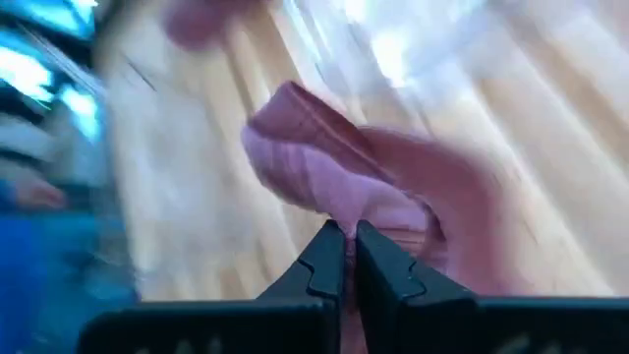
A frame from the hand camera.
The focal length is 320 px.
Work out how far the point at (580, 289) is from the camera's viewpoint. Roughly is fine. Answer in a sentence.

The point at (580, 289) appears at a camera distance of 22 centimeters.

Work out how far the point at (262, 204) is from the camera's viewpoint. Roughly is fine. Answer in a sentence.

The point at (262, 204) appears at a camera distance of 39 centimeters.

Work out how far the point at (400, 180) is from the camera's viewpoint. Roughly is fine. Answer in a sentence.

The point at (400, 180) appears at a camera distance of 27 centimeters.

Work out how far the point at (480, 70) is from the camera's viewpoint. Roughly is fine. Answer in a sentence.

The point at (480, 70) appears at a camera distance of 26 centimeters.

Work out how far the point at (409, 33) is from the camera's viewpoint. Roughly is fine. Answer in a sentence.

The point at (409, 33) appears at a camera distance of 30 centimeters.

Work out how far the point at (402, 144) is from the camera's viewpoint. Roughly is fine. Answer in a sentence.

The point at (402, 144) appears at a camera distance of 29 centimeters.

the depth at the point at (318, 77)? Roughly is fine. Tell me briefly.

The point at (318, 77) is at a depth of 36 centimeters.

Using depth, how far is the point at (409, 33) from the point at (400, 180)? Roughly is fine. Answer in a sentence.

The actual distance between the point at (409, 33) and the point at (400, 180) is close to 14 centimeters.

